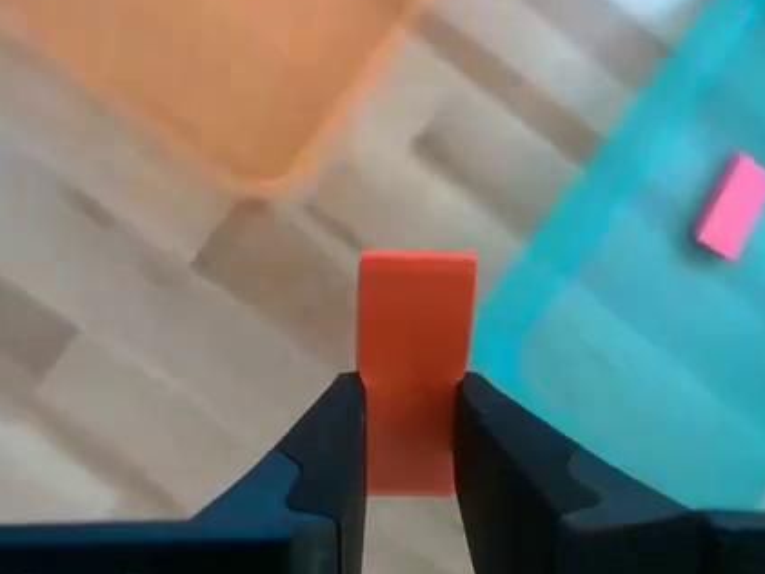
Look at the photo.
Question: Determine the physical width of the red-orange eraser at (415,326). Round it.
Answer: 2 cm

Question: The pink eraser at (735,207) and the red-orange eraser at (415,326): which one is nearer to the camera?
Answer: the red-orange eraser

